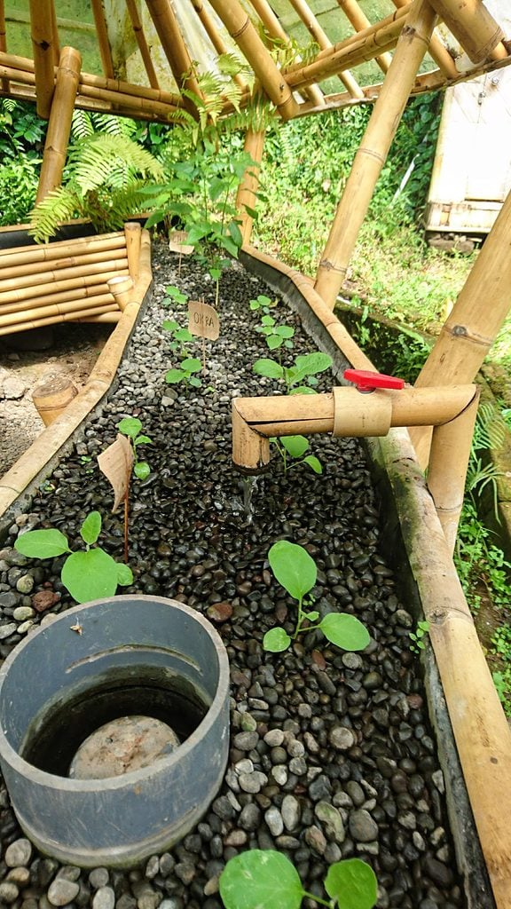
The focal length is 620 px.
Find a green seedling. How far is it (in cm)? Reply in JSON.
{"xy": [80, 564], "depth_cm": 78.6}
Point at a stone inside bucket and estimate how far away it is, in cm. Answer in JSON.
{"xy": [122, 747], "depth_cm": 72.1}
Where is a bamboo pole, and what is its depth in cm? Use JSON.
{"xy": [451, 468], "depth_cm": 100.5}
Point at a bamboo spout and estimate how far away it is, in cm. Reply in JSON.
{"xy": [367, 422], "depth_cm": 89.6}
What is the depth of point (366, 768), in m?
0.723
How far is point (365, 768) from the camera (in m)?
0.723
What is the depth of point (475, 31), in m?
1.341
